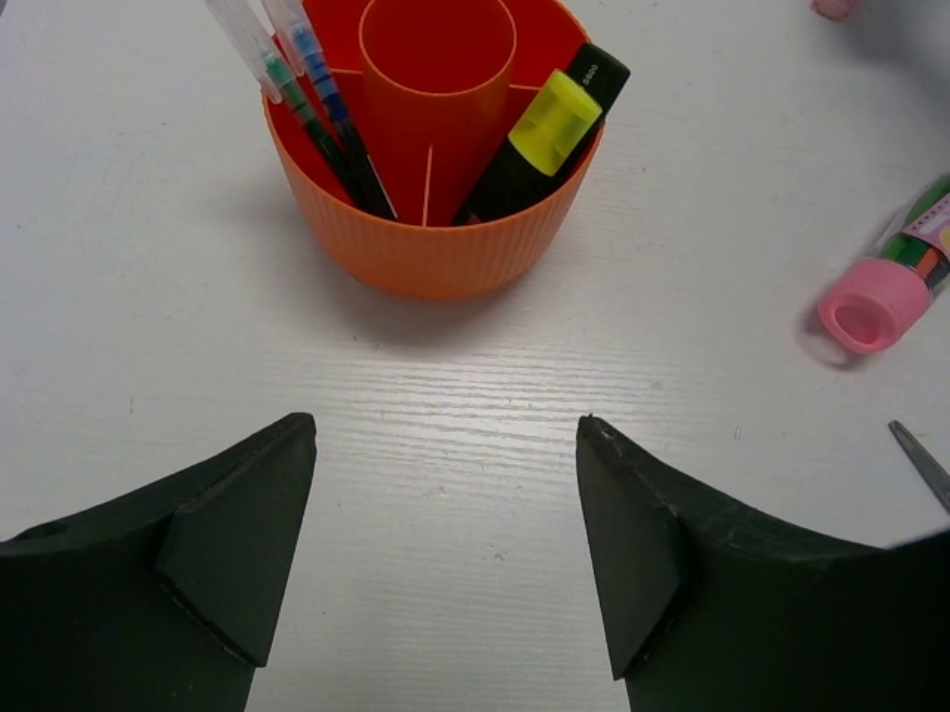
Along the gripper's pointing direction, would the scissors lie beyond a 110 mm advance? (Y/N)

N

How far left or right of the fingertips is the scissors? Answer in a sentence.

I'd say 256 mm right.

